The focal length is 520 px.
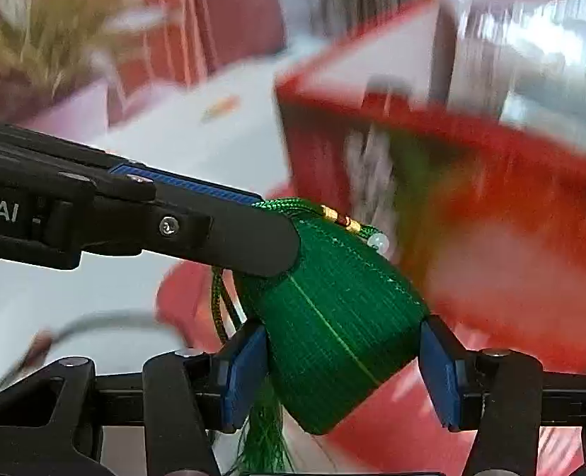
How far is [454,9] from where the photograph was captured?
13.49 inches

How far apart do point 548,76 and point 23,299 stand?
41.1 centimetres

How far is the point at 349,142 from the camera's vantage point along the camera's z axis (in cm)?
25.3

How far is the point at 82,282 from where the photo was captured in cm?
38.0

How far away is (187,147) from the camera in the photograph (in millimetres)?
500

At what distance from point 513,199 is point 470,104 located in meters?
0.16

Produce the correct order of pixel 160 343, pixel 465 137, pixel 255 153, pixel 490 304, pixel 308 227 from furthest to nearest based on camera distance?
1. pixel 255 153
2. pixel 160 343
3. pixel 490 304
4. pixel 465 137
5. pixel 308 227

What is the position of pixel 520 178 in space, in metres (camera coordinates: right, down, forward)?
(0.090, -0.023, 0.196)

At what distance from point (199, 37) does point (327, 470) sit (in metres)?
0.52

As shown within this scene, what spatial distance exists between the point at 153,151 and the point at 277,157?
5.34 inches

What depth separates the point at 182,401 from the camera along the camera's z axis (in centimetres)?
8.3

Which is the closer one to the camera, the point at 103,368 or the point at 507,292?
the point at 507,292

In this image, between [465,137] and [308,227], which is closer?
[308,227]

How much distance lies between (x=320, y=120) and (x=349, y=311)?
0.14 m

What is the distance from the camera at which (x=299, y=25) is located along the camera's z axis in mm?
691

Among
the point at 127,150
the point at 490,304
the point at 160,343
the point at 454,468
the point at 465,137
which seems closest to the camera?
the point at 465,137

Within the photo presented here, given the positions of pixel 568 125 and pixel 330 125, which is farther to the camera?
pixel 568 125

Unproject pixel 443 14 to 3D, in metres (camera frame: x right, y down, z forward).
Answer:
(0.110, -0.166, 0.358)

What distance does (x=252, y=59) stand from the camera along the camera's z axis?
2.164 feet

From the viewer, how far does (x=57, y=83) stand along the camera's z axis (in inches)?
19.78

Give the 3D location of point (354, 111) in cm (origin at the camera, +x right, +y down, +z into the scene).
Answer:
(2.8, -5.8, 23.9)

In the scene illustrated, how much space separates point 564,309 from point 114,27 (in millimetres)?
508

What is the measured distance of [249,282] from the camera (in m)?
0.14
